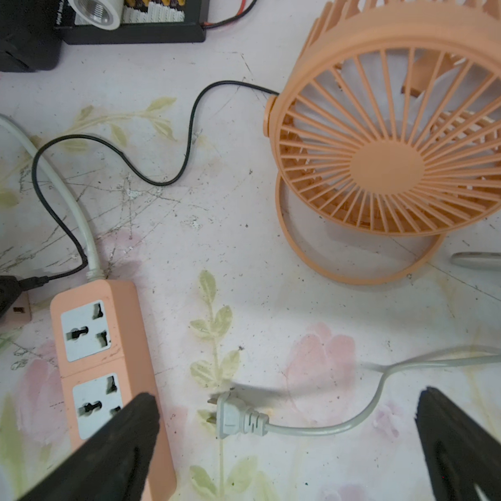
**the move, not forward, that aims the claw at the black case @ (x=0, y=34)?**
237 mm left and 130 mm up should do it.

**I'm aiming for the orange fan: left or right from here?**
The answer is right.

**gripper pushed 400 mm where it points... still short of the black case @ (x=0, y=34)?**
no

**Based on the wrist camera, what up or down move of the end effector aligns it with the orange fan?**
It's 76 mm up.

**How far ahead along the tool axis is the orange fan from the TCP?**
Something like 72 mm.

